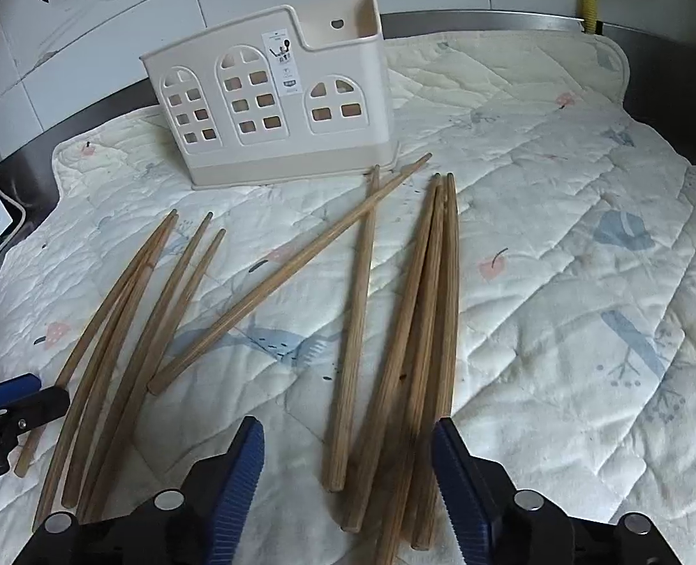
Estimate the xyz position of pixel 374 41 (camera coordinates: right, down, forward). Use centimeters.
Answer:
(1.8, -17.0, 23.8)

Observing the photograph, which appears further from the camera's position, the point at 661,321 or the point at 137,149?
the point at 137,149

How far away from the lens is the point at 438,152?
1.019 feet

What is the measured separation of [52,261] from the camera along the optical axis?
32.4 centimetres

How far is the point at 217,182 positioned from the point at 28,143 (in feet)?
1.484

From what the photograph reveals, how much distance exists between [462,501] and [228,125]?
1.012ft

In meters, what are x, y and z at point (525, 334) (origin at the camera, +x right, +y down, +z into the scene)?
(0.079, 0.022, 0.161)

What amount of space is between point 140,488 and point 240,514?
0.292 feet

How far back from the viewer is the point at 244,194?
0.315m

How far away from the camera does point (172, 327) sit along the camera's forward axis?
206 millimetres

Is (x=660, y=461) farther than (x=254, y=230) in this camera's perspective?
No

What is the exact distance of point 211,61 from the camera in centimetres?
25.4

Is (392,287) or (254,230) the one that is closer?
(392,287)

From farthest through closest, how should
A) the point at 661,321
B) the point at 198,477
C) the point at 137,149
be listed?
the point at 137,149 → the point at 661,321 → the point at 198,477

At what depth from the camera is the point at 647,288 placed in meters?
0.164

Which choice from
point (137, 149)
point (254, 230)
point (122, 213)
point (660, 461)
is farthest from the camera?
point (137, 149)

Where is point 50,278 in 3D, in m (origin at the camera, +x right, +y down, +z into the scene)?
(-0.284, -0.012, 0.298)

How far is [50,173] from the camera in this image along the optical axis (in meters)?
0.501

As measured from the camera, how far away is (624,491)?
10.0 cm

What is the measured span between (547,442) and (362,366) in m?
0.083

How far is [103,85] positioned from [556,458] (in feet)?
2.065

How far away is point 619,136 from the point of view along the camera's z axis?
1.014 feet

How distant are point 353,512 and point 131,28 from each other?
56.8 cm
